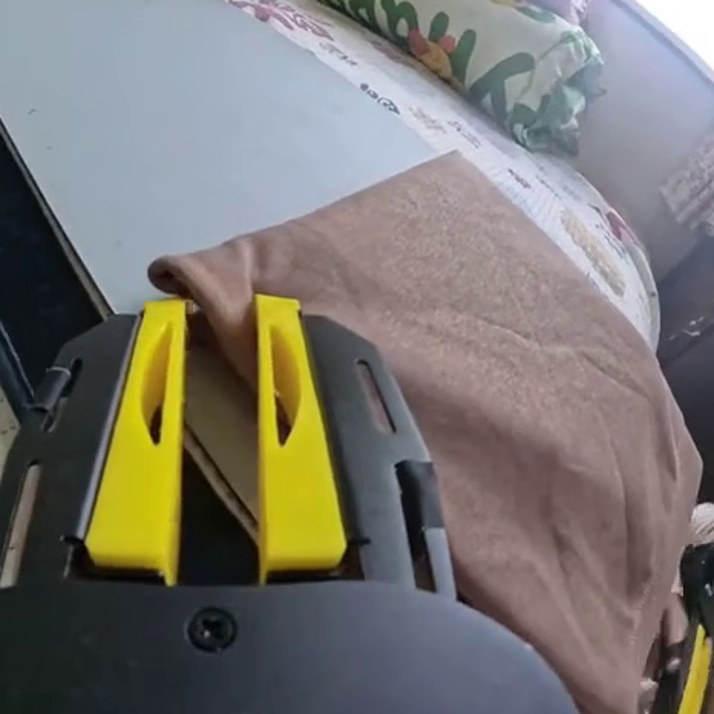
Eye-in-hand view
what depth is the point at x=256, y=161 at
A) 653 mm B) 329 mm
B
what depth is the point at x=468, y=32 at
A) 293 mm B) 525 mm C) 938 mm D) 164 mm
C
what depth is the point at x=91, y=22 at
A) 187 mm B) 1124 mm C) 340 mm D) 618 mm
C
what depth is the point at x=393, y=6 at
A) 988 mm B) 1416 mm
A
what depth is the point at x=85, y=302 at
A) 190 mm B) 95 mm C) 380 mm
A
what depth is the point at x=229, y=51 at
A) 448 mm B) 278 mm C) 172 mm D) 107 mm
A
